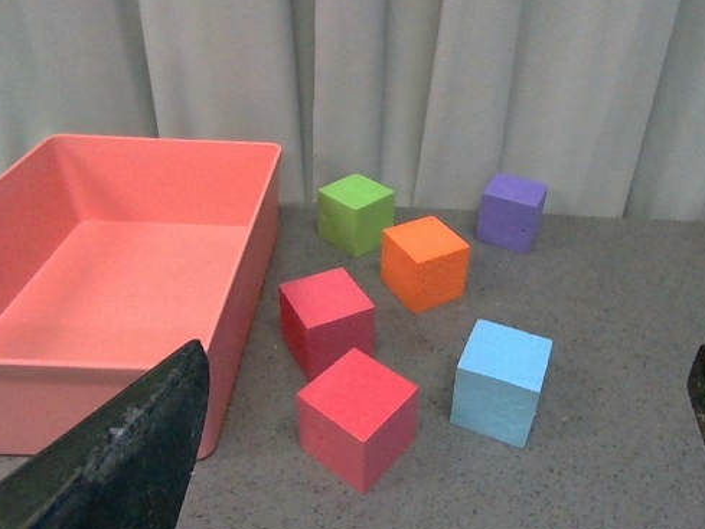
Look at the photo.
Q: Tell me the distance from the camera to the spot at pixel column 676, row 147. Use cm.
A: 66cm
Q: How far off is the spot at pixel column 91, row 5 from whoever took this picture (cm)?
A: 60cm
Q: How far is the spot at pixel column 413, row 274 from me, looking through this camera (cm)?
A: 53cm
